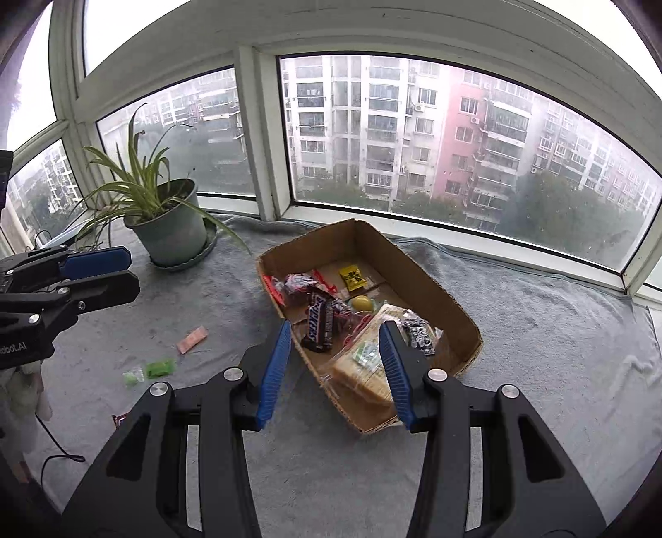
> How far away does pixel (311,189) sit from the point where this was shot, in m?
~0.463 meters
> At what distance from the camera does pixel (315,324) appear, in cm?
~28.5 centimeters
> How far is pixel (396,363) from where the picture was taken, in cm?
~8.7 centimeters
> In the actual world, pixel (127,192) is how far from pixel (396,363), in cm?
~44.1 centimeters
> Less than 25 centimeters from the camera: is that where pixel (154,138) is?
no
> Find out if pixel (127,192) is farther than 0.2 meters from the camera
yes
